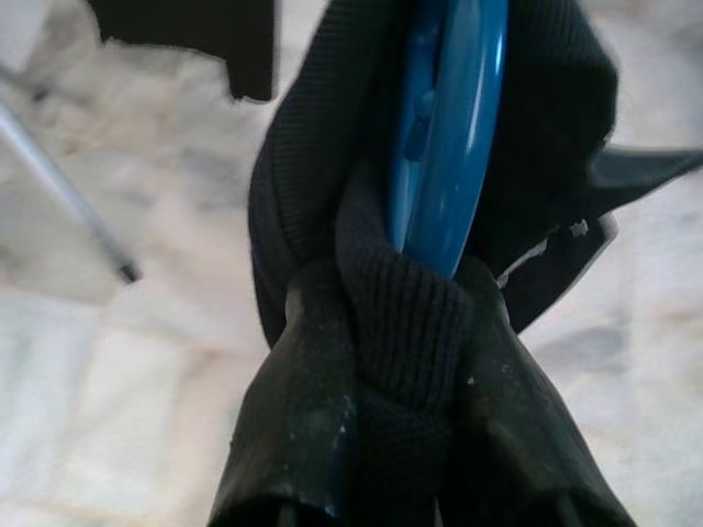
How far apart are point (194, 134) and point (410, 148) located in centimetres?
82.9

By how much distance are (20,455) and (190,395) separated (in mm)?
239

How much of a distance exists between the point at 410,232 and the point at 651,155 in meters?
0.116

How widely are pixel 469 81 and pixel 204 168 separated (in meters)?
0.807

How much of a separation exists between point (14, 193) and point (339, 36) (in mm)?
908

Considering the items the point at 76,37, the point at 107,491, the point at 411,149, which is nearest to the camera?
the point at 411,149

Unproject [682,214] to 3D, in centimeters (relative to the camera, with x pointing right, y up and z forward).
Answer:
(61.9, 9.4, 81.3)

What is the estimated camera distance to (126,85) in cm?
85.1

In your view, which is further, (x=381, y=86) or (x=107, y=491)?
(x=107, y=491)

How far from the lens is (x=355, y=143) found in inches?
3.76

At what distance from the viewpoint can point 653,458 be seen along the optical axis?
0.649 m

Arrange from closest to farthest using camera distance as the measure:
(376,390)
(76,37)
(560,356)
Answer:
(376,390), (560,356), (76,37)

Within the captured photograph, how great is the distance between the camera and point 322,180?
9.7 cm

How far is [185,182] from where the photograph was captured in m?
0.791

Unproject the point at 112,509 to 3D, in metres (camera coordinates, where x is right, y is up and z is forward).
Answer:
(-0.327, -0.335, 0.592)

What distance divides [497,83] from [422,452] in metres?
0.053

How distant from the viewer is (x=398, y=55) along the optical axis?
8.9 centimetres

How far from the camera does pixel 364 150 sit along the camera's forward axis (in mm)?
97

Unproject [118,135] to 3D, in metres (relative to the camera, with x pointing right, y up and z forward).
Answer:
(-0.436, 0.241, 0.811)

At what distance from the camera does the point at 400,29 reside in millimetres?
87

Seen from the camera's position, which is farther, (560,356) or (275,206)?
(560,356)

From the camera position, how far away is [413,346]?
0.059m
